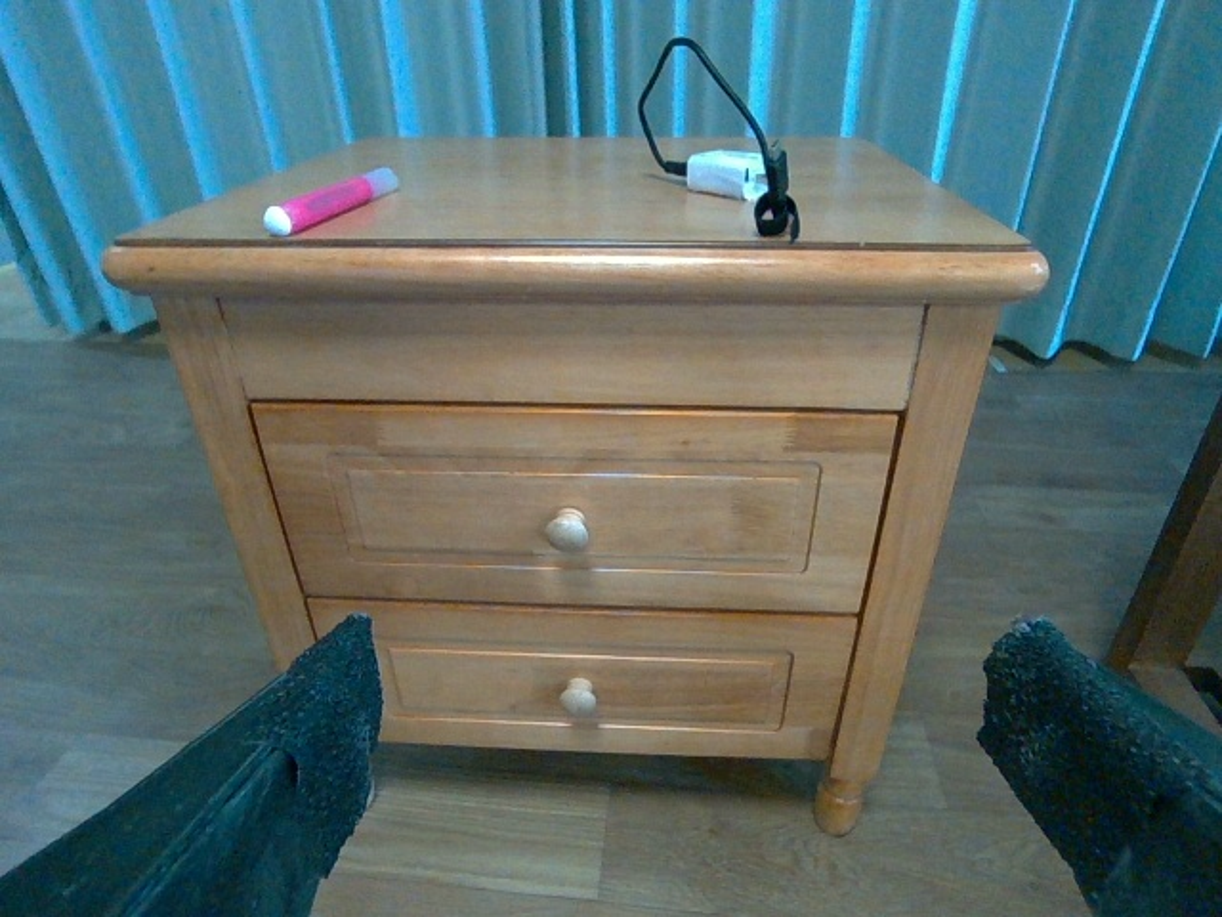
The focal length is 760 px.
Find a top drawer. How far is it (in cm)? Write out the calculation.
Location: (715, 354)
Edges: (235, 351), (913, 358)
Size in the image = √((913 − 235)² + (358 − 351)²) = 678 px
True size ≈ 36.7 cm
Distance from the camera = focal length × true size ÷ size in the image = 760 × 36.7 ÷ 678 = 41.1 cm
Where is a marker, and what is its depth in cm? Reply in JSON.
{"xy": [302, 211], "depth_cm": 39.3}
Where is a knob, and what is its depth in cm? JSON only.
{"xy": [566, 533], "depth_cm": 44.3}
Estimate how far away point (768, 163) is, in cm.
36.3
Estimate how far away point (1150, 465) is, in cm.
115.1
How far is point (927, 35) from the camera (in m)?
1.23
